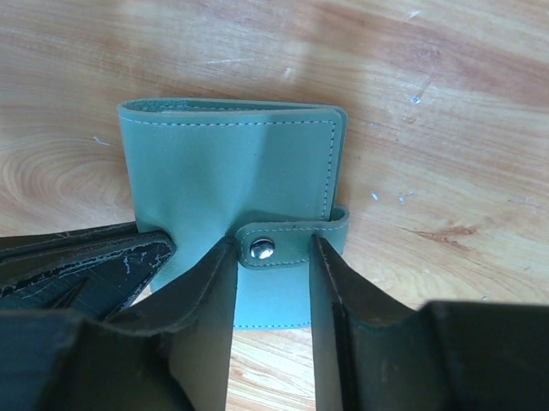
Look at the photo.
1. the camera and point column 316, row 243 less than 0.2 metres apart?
yes
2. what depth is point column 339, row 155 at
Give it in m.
0.129
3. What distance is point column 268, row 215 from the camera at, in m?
0.139
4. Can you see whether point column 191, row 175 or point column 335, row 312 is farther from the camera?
point column 191, row 175
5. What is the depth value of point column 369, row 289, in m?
0.092
